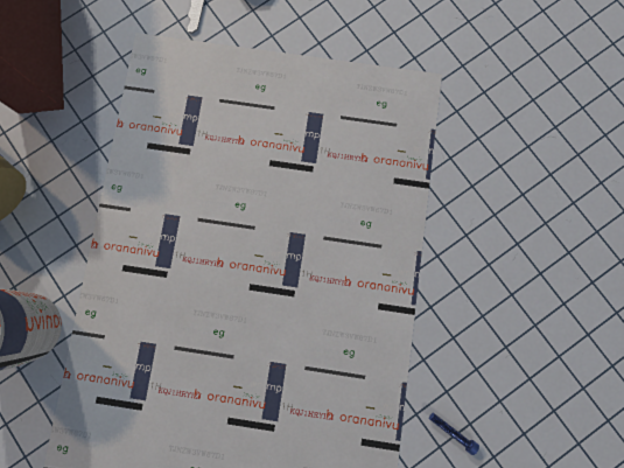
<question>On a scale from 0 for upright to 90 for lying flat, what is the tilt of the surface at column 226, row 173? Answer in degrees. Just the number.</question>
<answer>90</answer>
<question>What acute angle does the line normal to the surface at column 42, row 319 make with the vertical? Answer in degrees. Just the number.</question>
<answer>87</answer>
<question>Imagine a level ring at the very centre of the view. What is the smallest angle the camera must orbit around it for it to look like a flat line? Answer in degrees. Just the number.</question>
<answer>81</answer>
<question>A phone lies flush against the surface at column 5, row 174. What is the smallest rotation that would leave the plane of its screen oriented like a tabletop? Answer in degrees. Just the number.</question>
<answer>90</answer>
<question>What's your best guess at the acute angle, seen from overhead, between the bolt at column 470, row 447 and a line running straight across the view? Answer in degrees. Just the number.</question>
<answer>37</answer>
